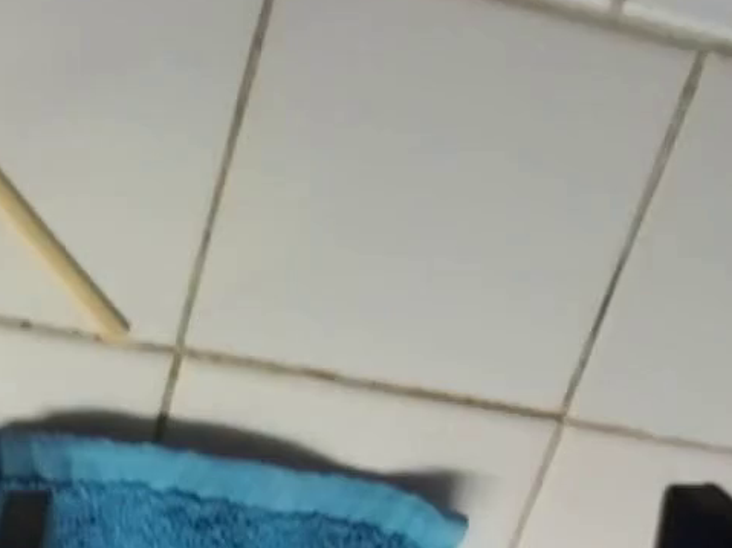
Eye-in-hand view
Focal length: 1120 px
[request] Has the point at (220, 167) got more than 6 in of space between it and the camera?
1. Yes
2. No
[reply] 1
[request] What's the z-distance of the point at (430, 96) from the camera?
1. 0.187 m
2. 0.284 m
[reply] 2
